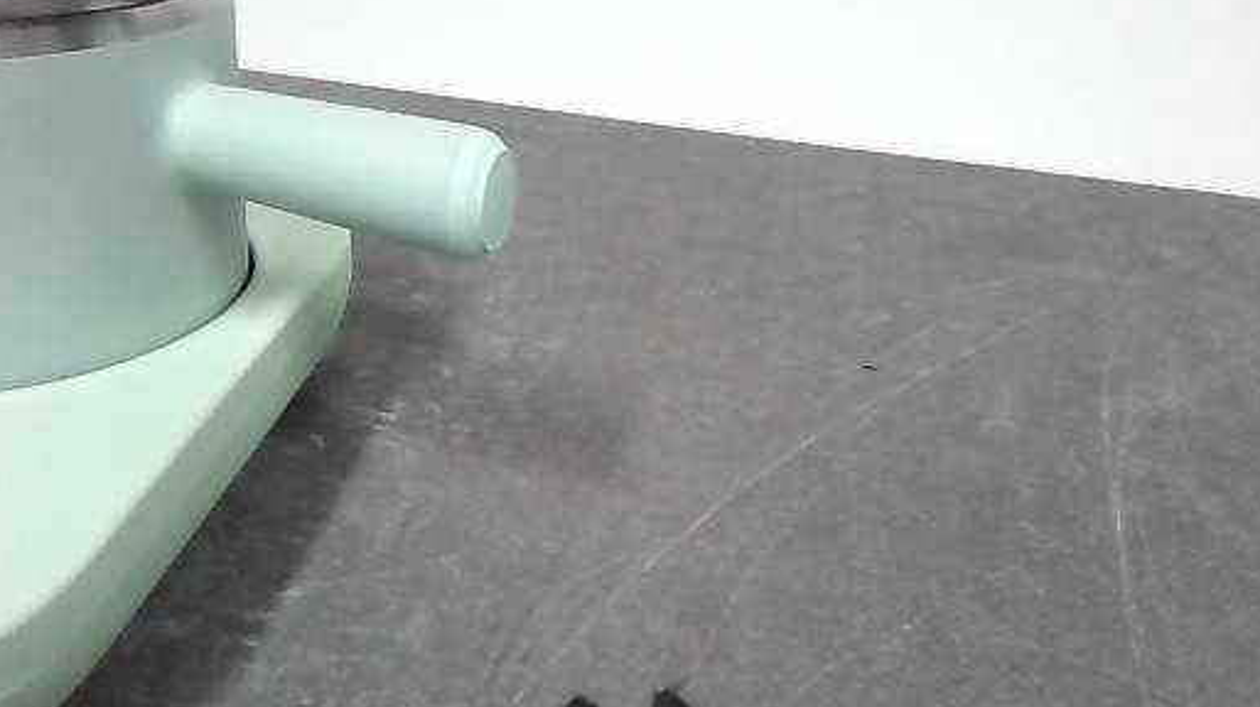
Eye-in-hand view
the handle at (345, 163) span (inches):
3.5
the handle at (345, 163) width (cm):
2.9
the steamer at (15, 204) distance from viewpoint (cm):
25.4
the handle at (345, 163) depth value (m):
0.268
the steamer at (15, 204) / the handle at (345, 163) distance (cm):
7.4
